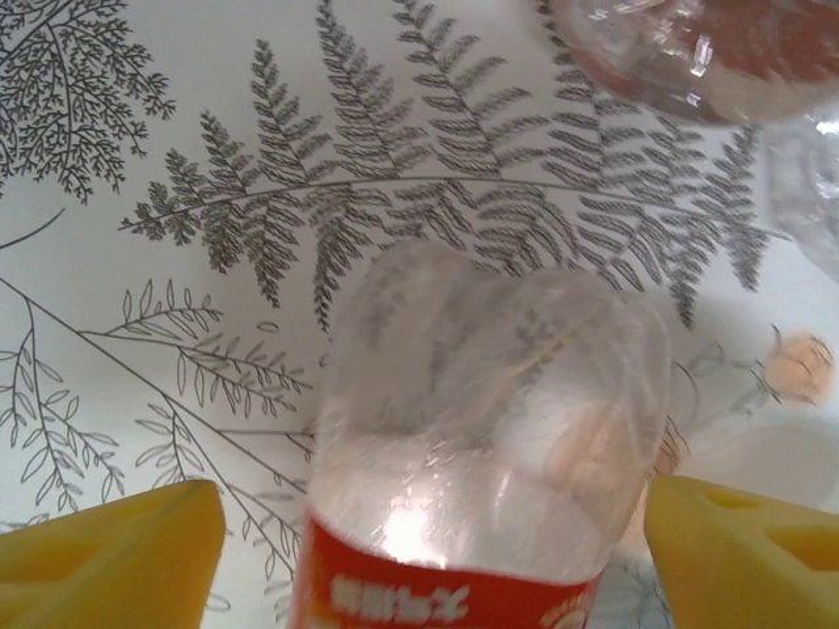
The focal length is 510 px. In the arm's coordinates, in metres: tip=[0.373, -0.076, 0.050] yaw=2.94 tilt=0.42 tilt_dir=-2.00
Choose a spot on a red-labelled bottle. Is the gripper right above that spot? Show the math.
Red-labelled bottle: pixel (485, 419)
Spot straight below the gripper: (419, 446)
Error right in the image ≈ 0.016 m
Error up in the image ≈ 0.008 m
Image right, in the arm's axes = (cos(yaw), sin(yaw)) = (cos(2.94), sin(2.94)) = (-0.980, 0.200)
Image up, in the arm's axes = (-sin(yaw), cos(yaw)) = (-0.200, -0.980)
Move = error right × image right + error up × image up = 0.016 × (-0.980, 0.200) + 0.008 × (-0.200, -0.980) = (-0.017, -0.005) m
Target = tip + move = (0.373, -0.076) + (-0.017, -0.005) = (0.356, -0.081) m
Length of the move = √((-0.017)² + (-0.005)²) = 0.018 m
Lined up (within 0.02 m)? 0.018 < 0.02, so yes
